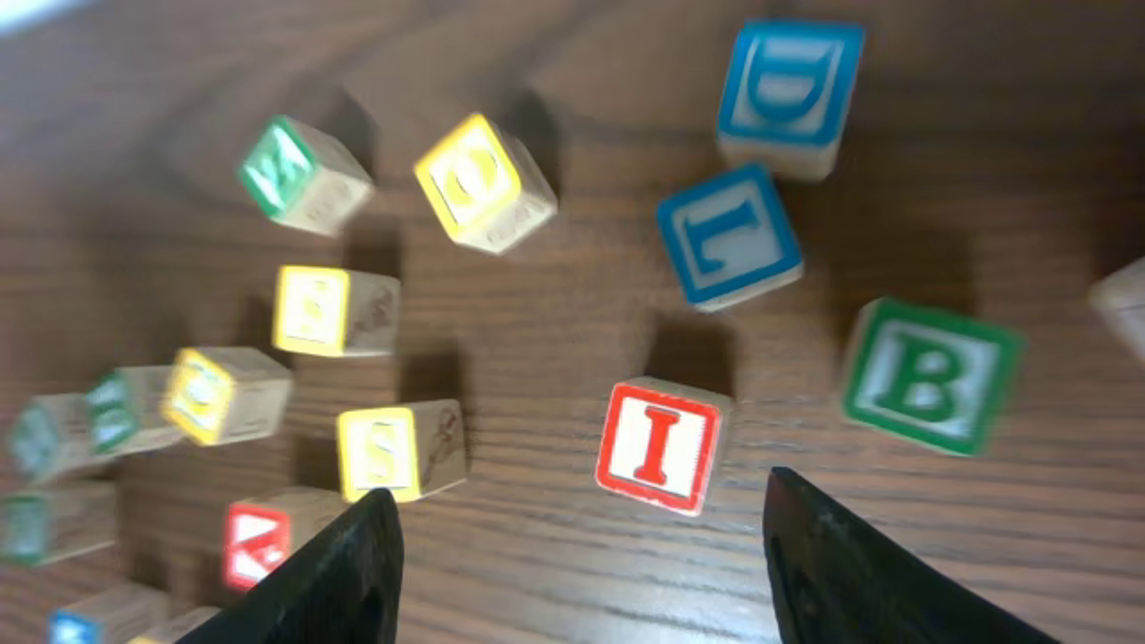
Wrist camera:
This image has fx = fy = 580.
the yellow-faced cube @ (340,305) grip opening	3.0 centimetres
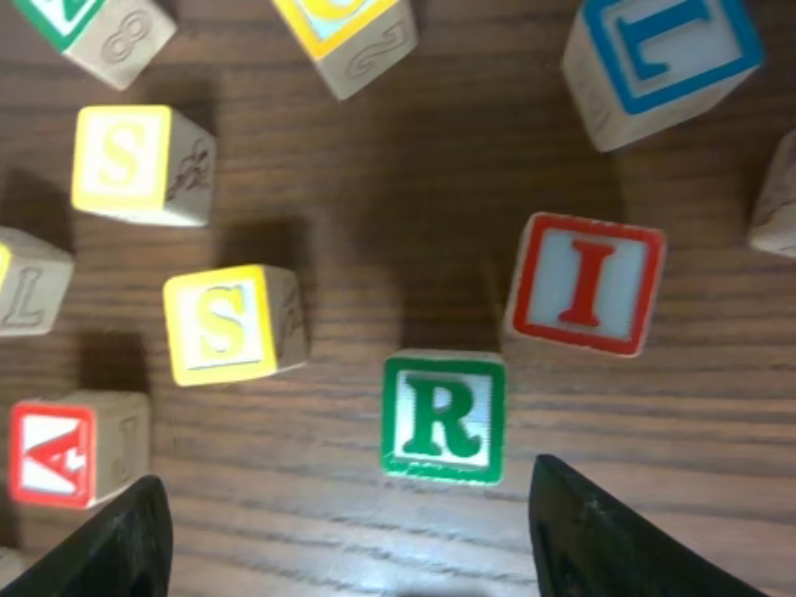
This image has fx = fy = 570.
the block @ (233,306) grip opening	3.9 centimetres
